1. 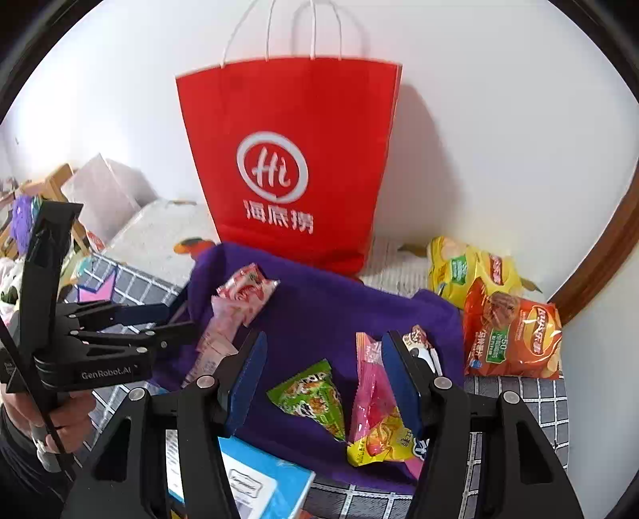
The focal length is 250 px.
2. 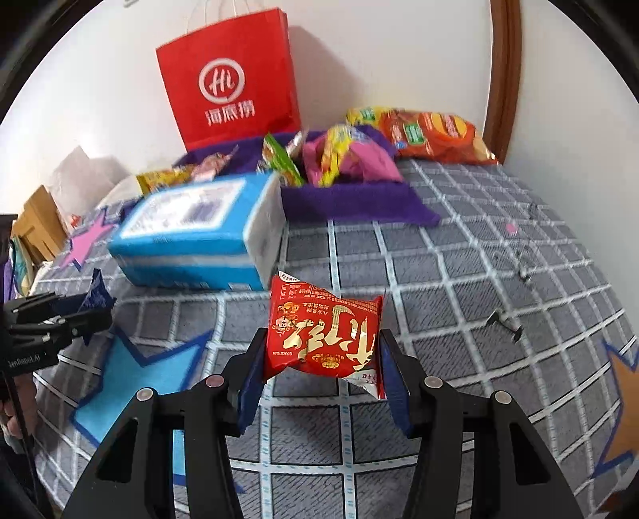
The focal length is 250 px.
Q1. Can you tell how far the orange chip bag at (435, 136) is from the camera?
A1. Approximately 12 inches

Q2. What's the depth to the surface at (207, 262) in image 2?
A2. Approximately 6 inches

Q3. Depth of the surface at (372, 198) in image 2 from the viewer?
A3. Approximately 8 inches

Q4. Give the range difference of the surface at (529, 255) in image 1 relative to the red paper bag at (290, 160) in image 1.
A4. Approximately 5 inches

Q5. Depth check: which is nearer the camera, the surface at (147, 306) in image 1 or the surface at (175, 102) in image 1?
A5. The surface at (147, 306) in image 1

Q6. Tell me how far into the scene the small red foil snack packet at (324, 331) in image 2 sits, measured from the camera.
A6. Approximately 4 inches

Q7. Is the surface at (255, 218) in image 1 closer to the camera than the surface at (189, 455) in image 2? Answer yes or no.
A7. No

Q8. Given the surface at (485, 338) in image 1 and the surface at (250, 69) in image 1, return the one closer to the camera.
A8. The surface at (250, 69) in image 1

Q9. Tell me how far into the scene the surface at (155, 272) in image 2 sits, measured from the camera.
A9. Approximately 7 inches

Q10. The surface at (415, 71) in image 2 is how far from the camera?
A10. Approximately 15 inches

